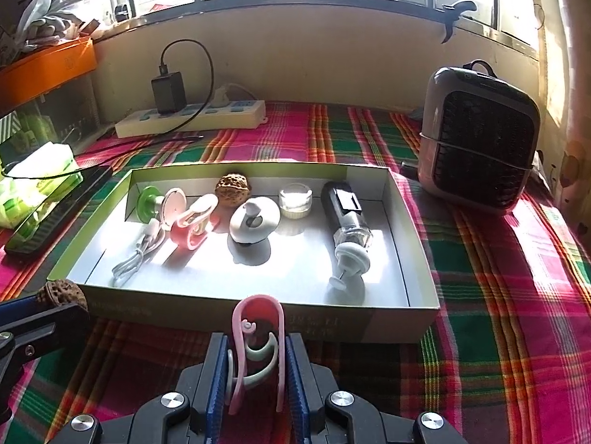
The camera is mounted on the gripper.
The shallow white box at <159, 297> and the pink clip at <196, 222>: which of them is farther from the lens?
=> pink clip
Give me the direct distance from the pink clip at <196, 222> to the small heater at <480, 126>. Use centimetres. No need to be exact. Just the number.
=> 25
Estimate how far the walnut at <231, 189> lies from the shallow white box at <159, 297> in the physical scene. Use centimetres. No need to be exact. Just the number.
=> 12
